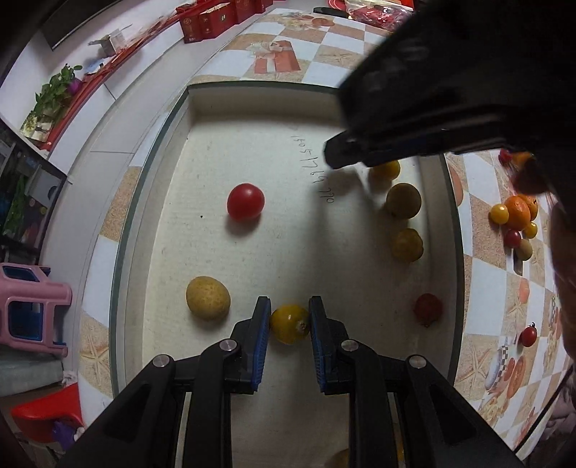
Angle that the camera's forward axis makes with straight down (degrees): 17 degrees
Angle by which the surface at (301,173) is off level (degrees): 0 degrees
